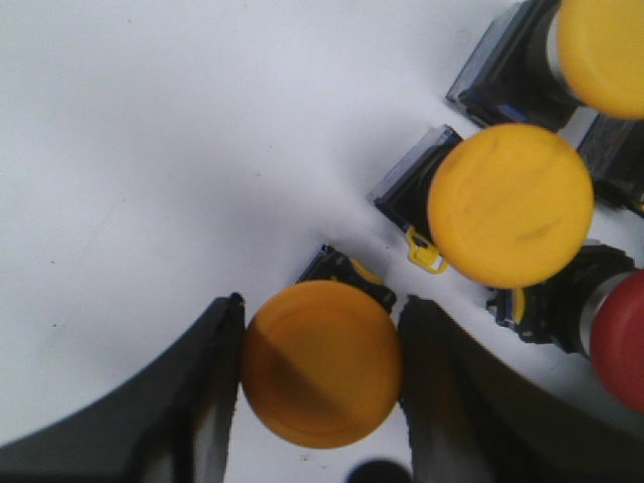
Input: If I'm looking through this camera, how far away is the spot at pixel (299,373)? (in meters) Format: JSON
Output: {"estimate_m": 0.113}
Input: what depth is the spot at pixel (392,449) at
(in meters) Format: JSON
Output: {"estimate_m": 0.199}
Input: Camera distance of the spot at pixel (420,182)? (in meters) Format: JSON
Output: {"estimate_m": 0.150}
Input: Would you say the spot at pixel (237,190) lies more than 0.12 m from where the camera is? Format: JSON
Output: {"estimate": true}
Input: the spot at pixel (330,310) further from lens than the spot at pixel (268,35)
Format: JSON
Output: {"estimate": false}
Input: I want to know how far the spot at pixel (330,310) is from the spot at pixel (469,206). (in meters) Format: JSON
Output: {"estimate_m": 0.040}
